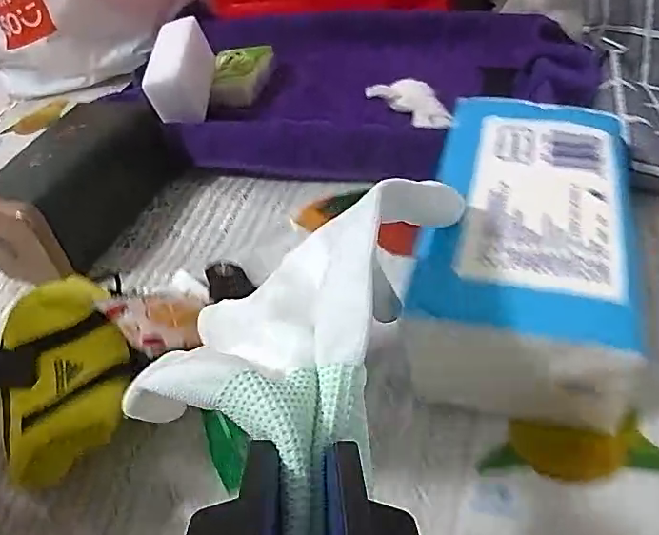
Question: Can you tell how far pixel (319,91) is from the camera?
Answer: 45.2 centimeters

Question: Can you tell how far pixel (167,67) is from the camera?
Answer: 38.2 centimeters

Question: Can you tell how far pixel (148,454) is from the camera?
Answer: 23.9 centimeters

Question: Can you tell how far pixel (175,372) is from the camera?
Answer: 15.3 centimeters

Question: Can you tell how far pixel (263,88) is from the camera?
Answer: 46.4 centimeters

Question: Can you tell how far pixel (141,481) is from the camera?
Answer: 22.9 centimeters

